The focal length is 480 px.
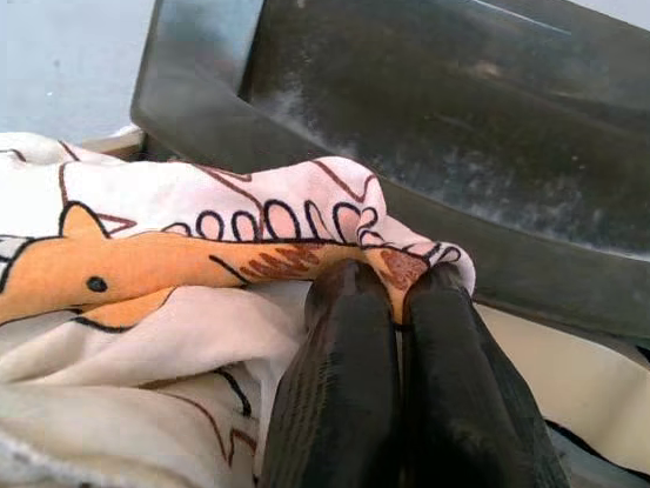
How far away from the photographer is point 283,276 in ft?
0.31

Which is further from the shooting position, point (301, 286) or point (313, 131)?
point (313, 131)

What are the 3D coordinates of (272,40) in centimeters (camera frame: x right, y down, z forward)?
(-3.1, -12.1, 28.5)

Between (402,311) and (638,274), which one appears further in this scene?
(638,274)

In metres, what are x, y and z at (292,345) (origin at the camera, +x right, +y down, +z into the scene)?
(-0.006, 0.018, 0.086)

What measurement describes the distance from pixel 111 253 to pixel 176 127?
22.1cm

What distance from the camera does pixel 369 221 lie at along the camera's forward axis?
0.09 m

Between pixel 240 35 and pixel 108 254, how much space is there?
227mm

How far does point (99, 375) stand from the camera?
0.251 feet

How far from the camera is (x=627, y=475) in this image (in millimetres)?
363

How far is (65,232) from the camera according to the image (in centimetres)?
9.0

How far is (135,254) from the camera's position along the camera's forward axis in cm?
8.9

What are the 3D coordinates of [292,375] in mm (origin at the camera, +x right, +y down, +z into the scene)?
(-4, 18, 64)

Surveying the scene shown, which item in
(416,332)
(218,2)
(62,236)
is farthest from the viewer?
(218,2)

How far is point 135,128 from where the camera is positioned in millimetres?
337

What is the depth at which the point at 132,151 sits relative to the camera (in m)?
0.32

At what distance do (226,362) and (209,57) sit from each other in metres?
0.24

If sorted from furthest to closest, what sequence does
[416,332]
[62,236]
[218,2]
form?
[218,2] > [62,236] > [416,332]

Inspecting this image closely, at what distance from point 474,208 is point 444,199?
21mm

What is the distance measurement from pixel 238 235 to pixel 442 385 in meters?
0.05

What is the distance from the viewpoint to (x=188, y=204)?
95 millimetres

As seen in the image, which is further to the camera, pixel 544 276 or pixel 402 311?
pixel 544 276

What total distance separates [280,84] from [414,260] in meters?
0.24
